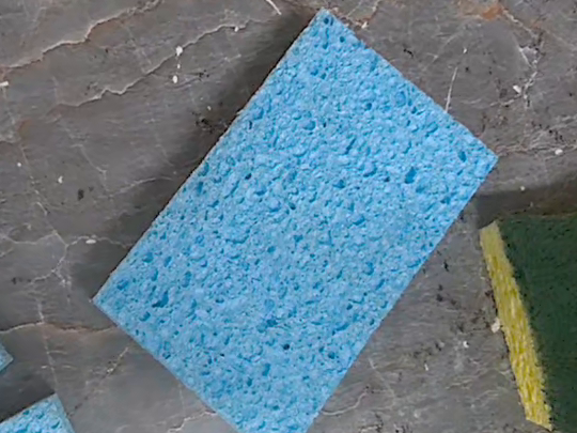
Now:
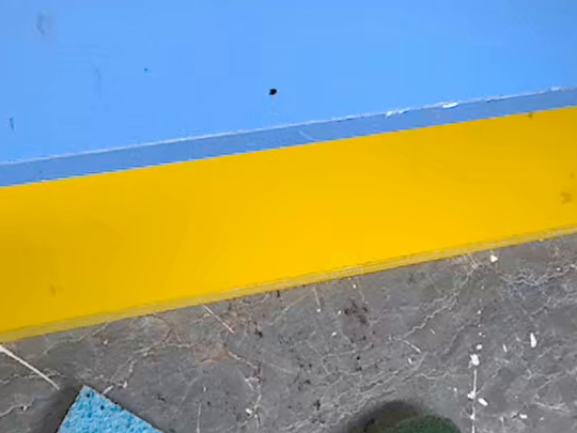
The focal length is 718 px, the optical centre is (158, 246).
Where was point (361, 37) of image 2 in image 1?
out of view
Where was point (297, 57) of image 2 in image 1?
out of view
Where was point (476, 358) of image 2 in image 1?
out of view
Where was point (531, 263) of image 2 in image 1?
out of view
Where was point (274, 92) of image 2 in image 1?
out of view
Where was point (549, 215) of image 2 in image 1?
out of view
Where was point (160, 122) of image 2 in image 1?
out of view
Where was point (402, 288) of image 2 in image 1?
out of view
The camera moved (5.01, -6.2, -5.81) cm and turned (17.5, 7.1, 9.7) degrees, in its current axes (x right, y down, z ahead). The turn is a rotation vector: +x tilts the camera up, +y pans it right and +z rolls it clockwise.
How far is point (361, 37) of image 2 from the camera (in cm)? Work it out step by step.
Match in image 1: out of view, so can't triangulate
Estimated depth ~ 25.4 cm
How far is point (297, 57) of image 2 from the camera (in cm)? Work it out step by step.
Match in image 1: out of view, so can't triangulate
Estimated depth ~ 24.6 cm
